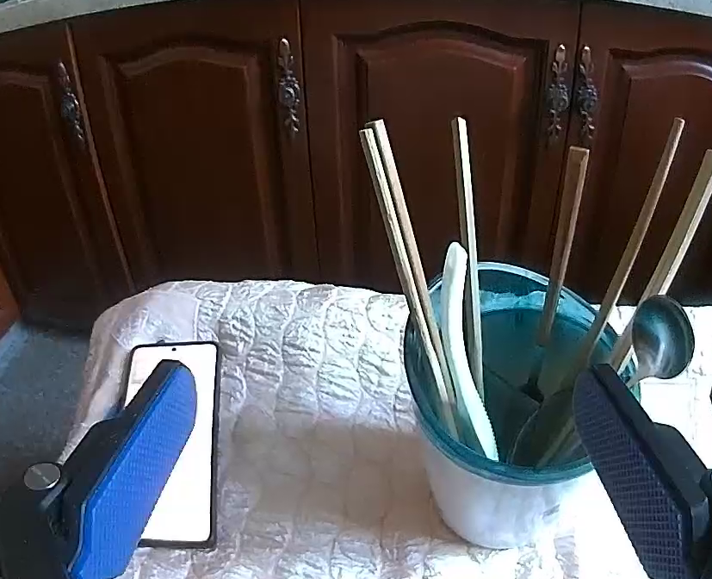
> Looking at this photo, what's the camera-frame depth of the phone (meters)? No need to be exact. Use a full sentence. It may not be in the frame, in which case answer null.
Along the camera's viewing axis, the phone is 0.33 metres out.
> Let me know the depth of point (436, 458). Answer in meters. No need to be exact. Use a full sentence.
The range from the camera to point (436, 458) is 0.25 metres.
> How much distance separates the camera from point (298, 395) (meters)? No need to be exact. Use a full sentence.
The distance from the camera to point (298, 395) comes out to 0.38 metres.
